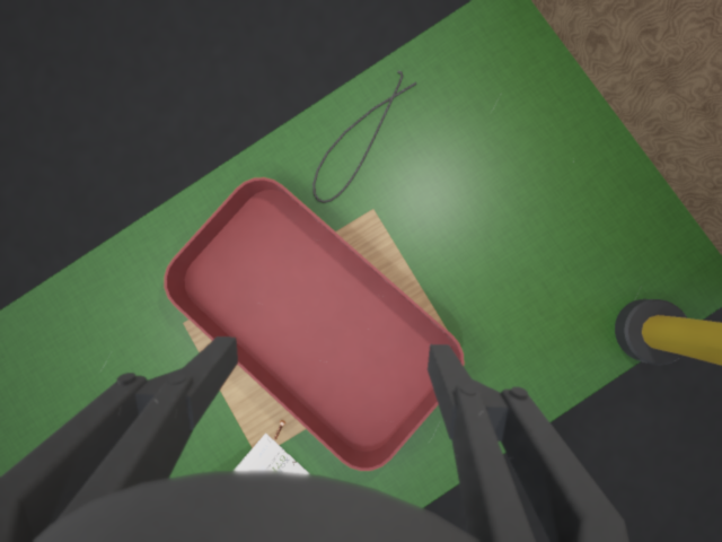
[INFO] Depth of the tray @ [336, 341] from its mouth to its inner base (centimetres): 4 cm
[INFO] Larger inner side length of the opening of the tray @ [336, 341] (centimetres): 38 cm
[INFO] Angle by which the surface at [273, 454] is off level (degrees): 38 degrees
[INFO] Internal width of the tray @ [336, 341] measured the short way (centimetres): 21 cm
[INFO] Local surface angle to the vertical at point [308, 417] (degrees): 2 degrees
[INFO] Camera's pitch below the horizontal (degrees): 86 degrees
